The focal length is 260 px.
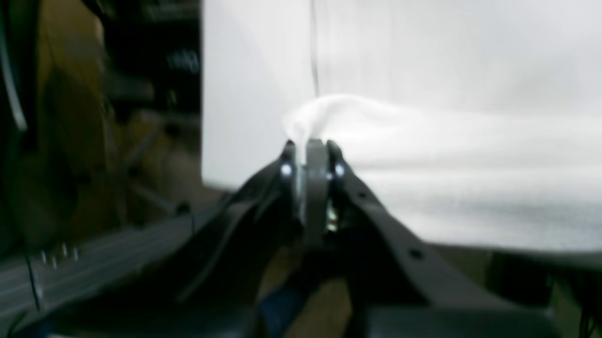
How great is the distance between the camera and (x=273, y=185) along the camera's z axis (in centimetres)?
9.4

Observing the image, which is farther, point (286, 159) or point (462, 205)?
point (462, 205)

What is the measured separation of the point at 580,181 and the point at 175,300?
0.243 meters

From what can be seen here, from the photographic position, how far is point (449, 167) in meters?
0.193

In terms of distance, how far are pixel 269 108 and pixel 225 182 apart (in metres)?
0.101

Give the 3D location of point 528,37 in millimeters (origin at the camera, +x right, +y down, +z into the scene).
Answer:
(151, -91, 171)

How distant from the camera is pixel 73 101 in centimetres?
134.5

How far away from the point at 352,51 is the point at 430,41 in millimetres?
62

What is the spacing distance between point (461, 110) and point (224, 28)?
0.251 metres

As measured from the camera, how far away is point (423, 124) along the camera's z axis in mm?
191

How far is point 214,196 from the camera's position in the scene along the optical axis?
1.201 metres

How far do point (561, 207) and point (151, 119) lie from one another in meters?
1.023

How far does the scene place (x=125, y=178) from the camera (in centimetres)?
130.0

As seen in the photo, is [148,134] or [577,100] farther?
[148,134]

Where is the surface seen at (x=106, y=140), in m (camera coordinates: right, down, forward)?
(-1.116, -0.174, 1.420)

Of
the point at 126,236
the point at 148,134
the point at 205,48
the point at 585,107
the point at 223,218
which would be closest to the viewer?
the point at 223,218

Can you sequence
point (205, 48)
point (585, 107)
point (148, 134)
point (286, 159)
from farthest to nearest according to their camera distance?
point (148, 134), point (205, 48), point (585, 107), point (286, 159)

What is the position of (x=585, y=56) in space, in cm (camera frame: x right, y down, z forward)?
(17.9, -7.4, 16.0)

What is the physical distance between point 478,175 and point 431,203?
40 millimetres

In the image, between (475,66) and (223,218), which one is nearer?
(223,218)

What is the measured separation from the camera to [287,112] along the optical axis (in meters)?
0.260

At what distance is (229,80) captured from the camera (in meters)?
0.284

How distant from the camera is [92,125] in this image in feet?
4.607
